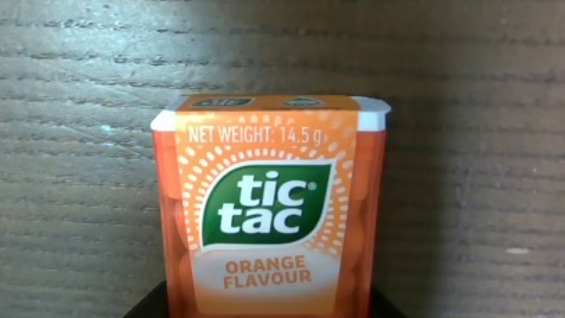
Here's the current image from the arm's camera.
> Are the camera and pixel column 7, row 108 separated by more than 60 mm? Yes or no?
yes
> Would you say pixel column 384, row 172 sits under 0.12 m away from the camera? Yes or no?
yes
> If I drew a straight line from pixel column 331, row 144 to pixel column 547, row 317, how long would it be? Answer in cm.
about 7.0 cm
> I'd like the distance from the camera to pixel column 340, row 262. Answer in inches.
about 2.8 in
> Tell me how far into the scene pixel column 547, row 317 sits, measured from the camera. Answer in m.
about 0.101 m
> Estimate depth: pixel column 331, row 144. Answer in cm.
about 6.7 cm
